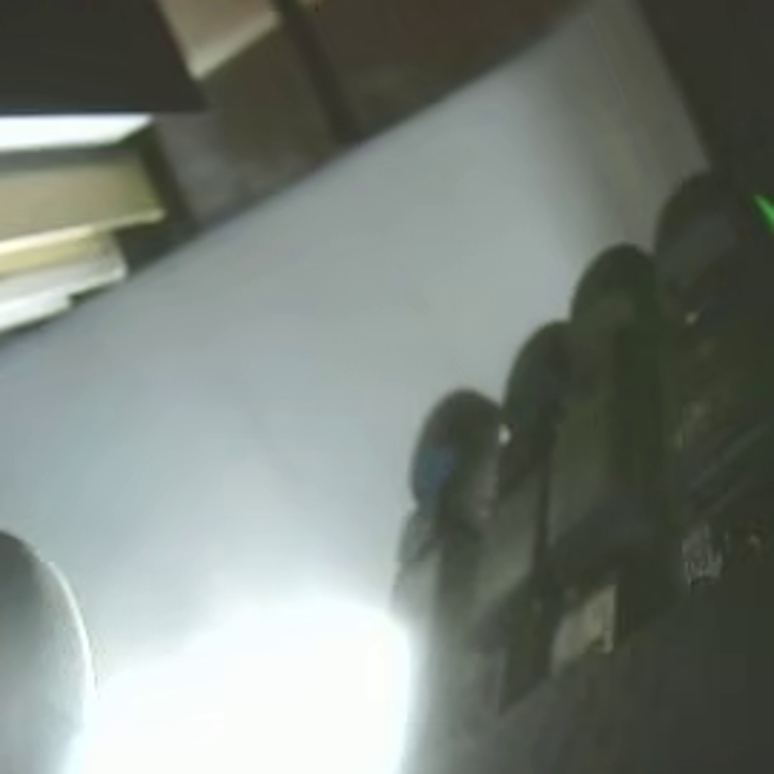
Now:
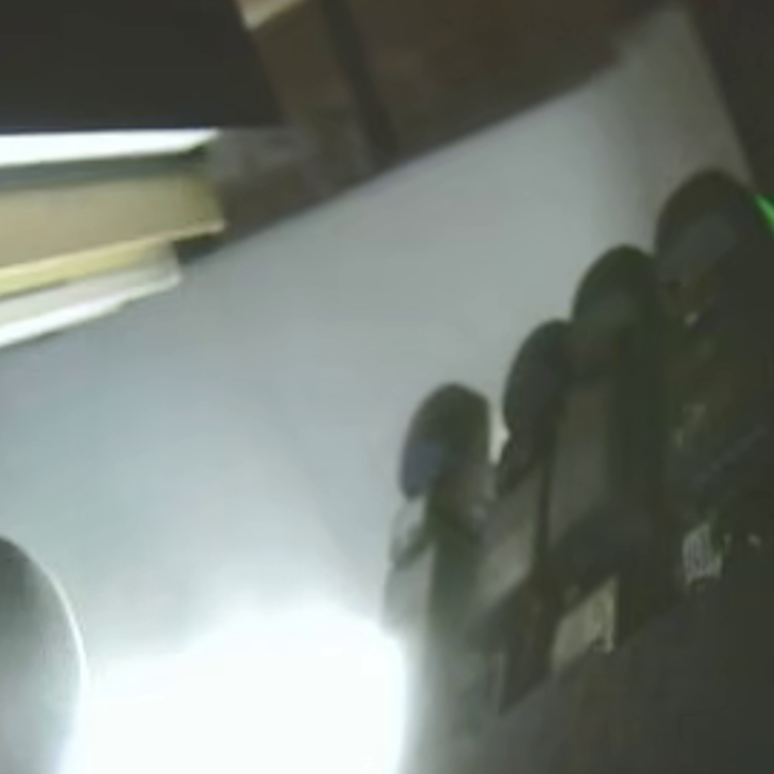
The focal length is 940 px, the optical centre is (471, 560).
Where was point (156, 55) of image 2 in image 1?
[69, 41]
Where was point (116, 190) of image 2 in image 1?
[44, 181]
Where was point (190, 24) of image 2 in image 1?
[108, 10]
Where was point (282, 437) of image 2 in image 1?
[254, 434]
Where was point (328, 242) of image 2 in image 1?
[286, 234]
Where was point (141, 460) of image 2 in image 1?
[120, 465]
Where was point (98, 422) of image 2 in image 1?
[76, 430]
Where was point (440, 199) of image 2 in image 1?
[393, 183]
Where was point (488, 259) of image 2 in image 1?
[445, 241]
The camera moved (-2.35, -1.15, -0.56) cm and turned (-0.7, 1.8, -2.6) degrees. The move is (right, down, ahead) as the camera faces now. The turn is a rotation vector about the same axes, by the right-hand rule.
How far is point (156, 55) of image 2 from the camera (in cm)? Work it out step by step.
Match in image 1: (69, 41)
Lens distortion: small
Corrected for the turn = (69, 41) rotated by (0.7, -1.8, 2.6) degrees = (55, 0)
Disparity in x = 55 - 156 = -101 px
Pixels from centre = 55 - 471 = -416 px
Depth = (focal length × move right - pixels from centre × move ahead) / disparity = (940 × (-2.35) - (-416) × (-0.56)) / (-101) = (-2209 - 232.96) / (-101) = -2441.96 / (-101) = 24.2 cm
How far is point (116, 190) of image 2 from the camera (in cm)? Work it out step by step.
Match in image 1: (44, 181)
Lens distortion: small
Corrected for the turn = (44, 181) rotated by (0.7, -1.8, 2.6) degrees = (24, 142)
Disparity in x = 24 - 116 = -92 px
Pixels from centre = 24 - 471 = -447 px
Depth = (focal length × move right - pixels from centre × move ahead) / disparity = (940 × (-2.35) - (-447) × (-0.56)) / (-92) = (-2209 - 250.32) / (-92) = -2459.32 / (-92) = 26.7 cm
